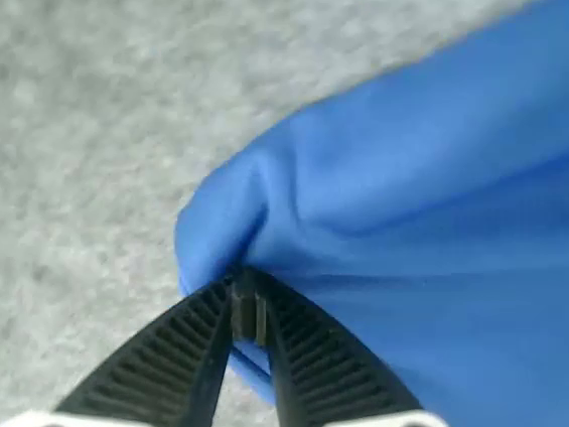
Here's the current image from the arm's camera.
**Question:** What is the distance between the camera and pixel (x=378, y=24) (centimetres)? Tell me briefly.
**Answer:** Pixel (x=378, y=24) has a depth from the camera of 10.9 centimetres.

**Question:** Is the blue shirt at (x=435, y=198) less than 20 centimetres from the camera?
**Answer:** Yes

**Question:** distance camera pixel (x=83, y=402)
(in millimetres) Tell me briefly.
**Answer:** The distance from the camera to pixel (x=83, y=402) is 81 millimetres.

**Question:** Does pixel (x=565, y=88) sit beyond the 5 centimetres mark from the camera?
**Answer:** Yes

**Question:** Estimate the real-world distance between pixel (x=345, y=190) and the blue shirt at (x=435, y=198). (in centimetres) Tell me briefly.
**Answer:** From pixel (x=345, y=190) to the blue shirt at (x=435, y=198) it is 2.3 centimetres.

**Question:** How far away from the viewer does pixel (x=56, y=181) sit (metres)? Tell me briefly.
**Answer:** Pixel (x=56, y=181) has a depth from the camera of 0.126 metres.

